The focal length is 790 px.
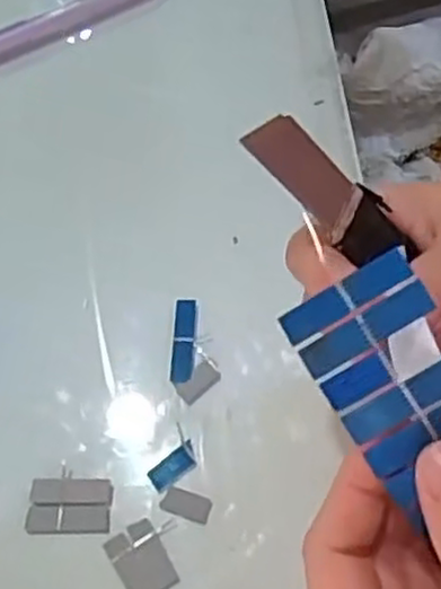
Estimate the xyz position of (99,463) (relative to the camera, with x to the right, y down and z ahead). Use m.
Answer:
(-0.050, 0.069, 0.348)

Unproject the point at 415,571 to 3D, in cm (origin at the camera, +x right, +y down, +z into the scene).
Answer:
(5.8, 8.0, 24.2)

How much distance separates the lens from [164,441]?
13.82 inches

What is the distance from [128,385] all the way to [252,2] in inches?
9.21

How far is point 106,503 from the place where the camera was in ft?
1.124

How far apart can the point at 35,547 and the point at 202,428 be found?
0.081m

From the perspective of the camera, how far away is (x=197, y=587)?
33.2cm

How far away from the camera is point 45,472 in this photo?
349mm

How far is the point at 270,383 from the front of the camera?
0.359m

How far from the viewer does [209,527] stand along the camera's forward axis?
1.114ft

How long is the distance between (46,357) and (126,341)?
0.120 ft

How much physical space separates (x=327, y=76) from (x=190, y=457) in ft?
0.706

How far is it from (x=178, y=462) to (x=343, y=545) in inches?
5.53

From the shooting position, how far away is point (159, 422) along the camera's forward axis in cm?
35.4

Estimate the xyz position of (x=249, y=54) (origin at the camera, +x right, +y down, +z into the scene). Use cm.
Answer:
(1.7, -13.4, 43.2)

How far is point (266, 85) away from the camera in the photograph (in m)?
0.423

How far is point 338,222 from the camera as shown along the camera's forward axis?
0.245m

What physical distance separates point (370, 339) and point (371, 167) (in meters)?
0.767
